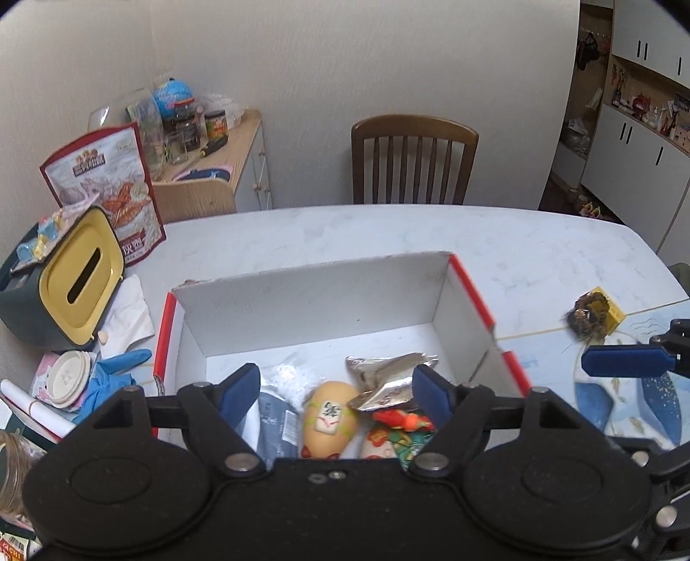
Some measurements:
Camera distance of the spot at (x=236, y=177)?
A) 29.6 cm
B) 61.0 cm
B
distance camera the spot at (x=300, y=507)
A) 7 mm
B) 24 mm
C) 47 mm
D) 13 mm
C
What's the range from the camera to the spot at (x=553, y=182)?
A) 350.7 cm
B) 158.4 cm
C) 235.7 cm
C
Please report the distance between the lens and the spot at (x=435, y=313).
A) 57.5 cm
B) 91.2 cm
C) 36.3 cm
C
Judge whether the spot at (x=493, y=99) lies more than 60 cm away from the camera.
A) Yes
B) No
A
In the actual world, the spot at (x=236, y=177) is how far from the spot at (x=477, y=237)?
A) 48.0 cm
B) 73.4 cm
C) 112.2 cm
A
